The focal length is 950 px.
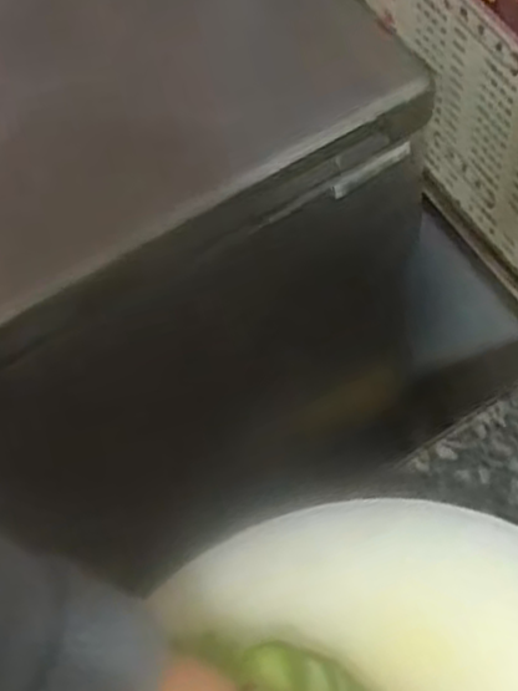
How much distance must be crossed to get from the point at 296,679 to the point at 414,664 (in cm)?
7.7

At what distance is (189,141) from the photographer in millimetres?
737

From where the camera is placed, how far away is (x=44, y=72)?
0.775 meters

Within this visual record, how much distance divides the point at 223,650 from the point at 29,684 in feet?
0.443

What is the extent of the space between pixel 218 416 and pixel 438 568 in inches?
16.66

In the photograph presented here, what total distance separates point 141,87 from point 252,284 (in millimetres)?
181

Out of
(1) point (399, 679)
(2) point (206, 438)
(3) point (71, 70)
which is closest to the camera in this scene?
(1) point (399, 679)

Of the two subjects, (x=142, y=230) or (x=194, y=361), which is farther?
(x=194, y=361)

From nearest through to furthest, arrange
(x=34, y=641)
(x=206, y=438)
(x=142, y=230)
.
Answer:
(x=34, y=641) < (x=142, y=230) < (x=206, y=438)

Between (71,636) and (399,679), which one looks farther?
(399,679)

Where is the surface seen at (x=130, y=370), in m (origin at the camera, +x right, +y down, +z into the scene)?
(-0.107, 0.021, 0.827)

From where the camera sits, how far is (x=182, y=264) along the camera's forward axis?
29.59 inches

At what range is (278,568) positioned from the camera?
22.35 inches

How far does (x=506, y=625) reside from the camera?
0.543 metres

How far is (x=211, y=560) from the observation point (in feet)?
1.881

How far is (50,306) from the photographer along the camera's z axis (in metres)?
0.704

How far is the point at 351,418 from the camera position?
1.199 metres

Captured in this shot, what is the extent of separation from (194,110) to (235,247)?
0.367 feet

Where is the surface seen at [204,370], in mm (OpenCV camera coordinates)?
(-48, 23, 880)

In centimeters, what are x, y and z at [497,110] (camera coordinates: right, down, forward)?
(17.4, -17.2, 67.7)

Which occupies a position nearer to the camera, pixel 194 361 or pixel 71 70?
pixel 71 70

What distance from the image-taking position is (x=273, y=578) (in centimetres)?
56.6

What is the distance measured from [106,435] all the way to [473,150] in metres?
0.412
